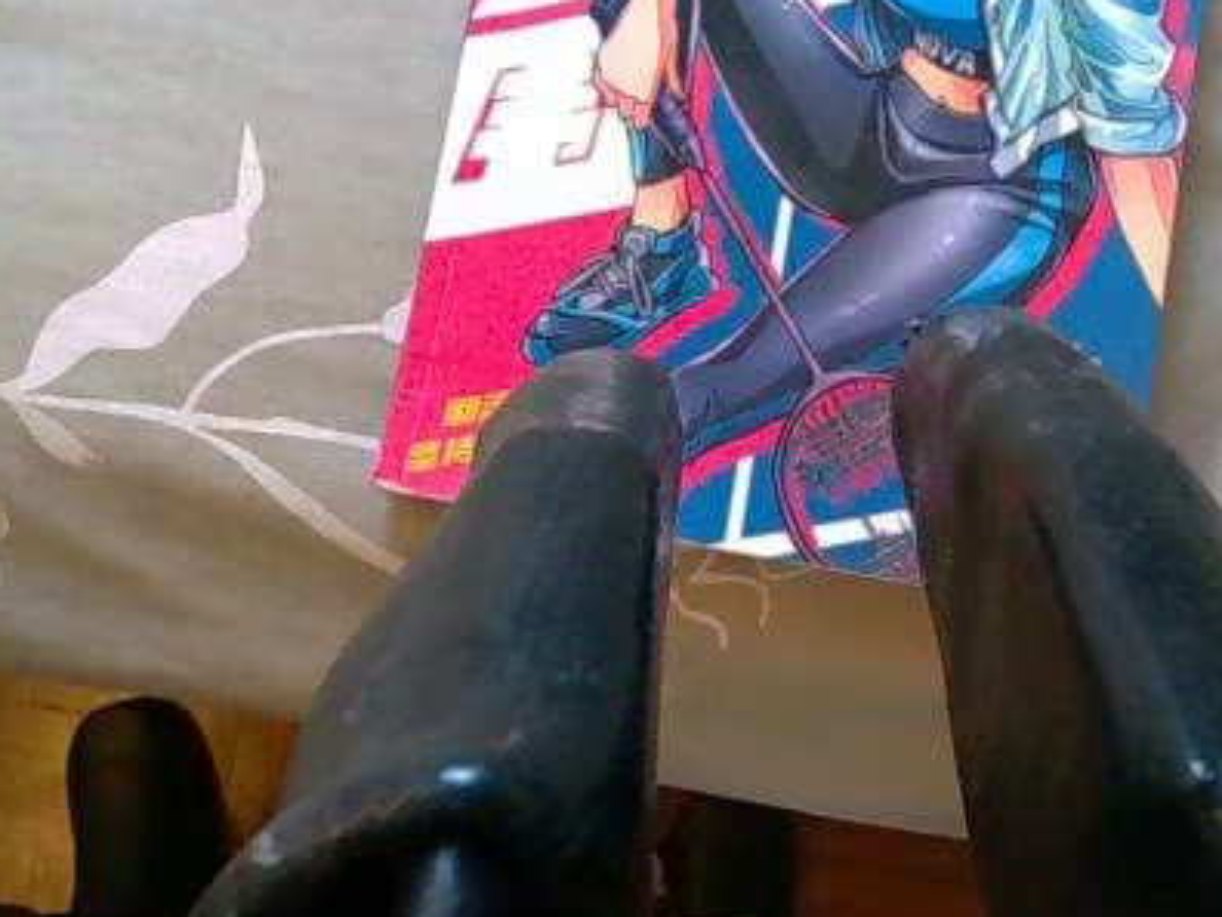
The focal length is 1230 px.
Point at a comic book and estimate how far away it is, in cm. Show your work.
Pixel: (828, 57)
Endpoints: (458, 69), (1178, 180)
Size in pixels = √((1178 − 458)² + (180 − 69)²) = 729 px
Real size ≈ 14.4 cm
Distance = focal length × real size / size in pixels = 1230 × 14.4 / 729 = 24.3 cm
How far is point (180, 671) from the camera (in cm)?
27.7
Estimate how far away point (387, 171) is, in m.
0.25
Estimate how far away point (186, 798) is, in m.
0.67
